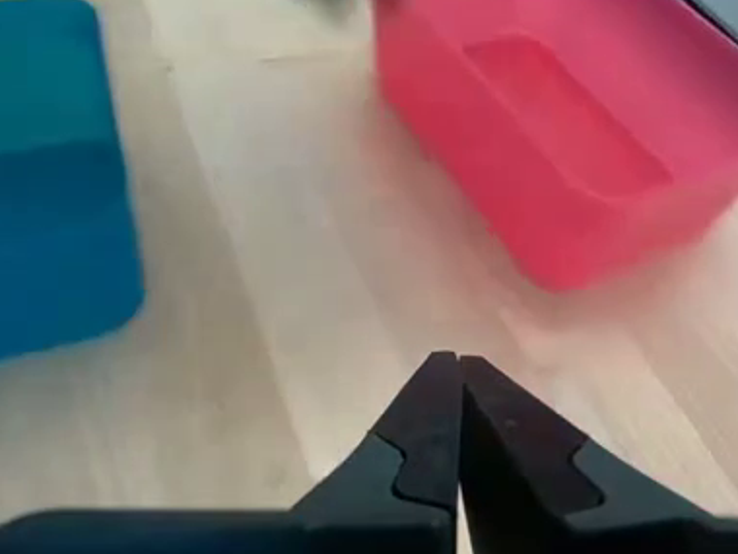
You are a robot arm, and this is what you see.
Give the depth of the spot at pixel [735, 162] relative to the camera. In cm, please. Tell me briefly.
22.6 centimeters from the camera.
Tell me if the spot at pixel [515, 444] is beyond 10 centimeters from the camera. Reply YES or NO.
NO
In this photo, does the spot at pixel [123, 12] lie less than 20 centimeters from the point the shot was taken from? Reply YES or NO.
NO
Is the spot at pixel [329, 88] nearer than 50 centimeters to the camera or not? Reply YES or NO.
YES
